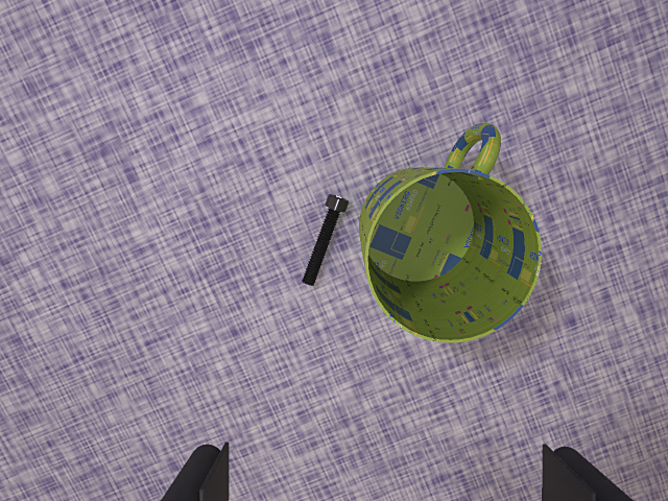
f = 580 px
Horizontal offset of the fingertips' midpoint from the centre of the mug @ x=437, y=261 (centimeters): 5.5
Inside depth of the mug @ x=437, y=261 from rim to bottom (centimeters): 12.0
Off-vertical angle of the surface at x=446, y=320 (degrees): 1
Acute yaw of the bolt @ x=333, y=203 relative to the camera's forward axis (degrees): 24
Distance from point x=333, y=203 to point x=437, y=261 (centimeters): 8.8
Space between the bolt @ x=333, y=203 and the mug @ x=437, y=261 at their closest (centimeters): 1.0
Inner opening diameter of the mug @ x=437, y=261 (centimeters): 8.8
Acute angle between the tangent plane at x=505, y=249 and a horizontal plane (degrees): 88
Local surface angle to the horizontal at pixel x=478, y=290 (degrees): 88
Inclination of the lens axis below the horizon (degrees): 80
